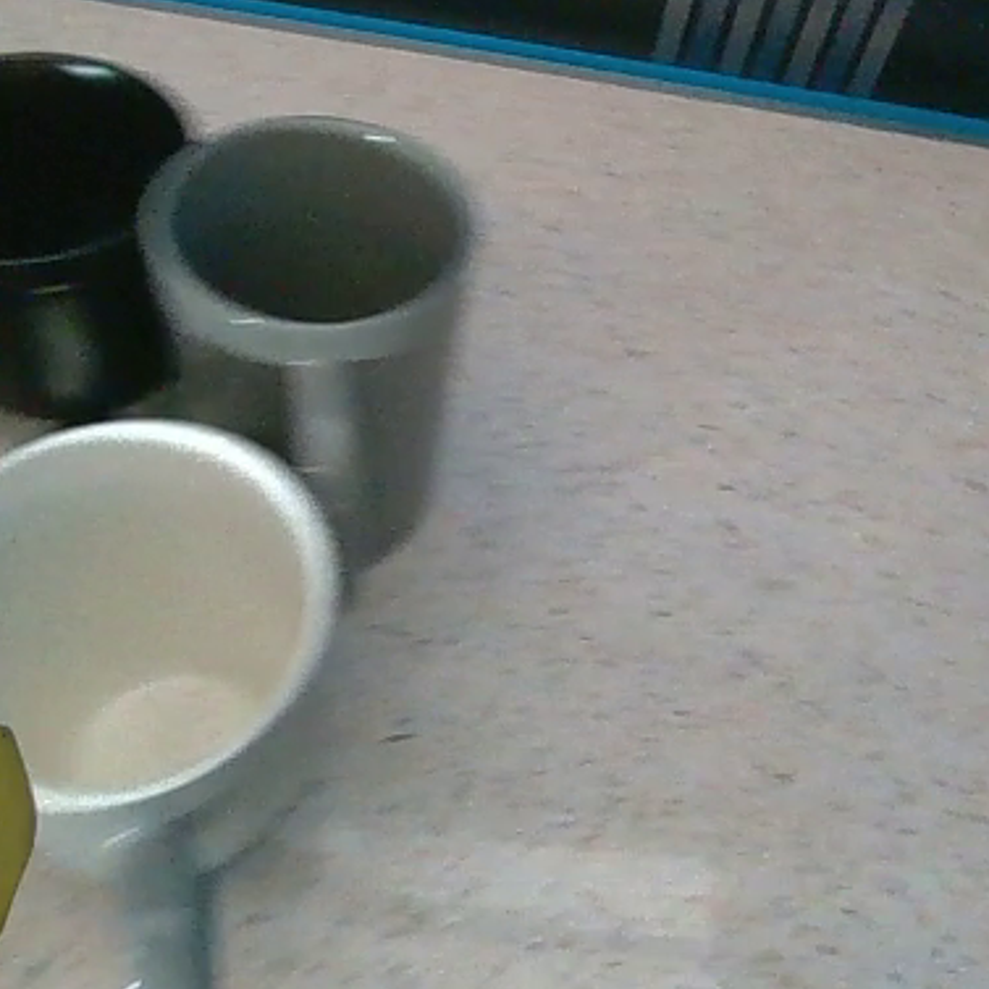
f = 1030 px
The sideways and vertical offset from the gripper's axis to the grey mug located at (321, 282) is 5.9 centimetres left and 2.9 centimetres down.
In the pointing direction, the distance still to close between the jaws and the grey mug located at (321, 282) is 21.0 centimetres.
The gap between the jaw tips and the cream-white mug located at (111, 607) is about 19.8 centimetres.
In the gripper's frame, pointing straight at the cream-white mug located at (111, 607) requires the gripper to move down.
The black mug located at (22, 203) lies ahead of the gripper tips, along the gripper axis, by 23.1 centimetres.
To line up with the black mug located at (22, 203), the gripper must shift left.
